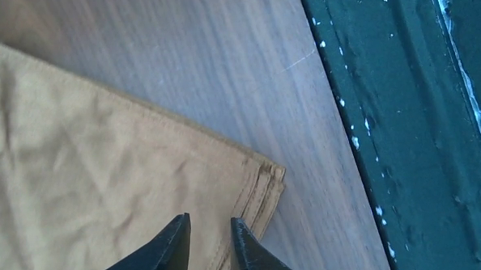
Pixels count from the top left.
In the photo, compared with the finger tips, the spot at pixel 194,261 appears lower.
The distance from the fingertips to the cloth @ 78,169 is 4.3 inches.
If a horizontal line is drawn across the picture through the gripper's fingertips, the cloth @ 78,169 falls above it.
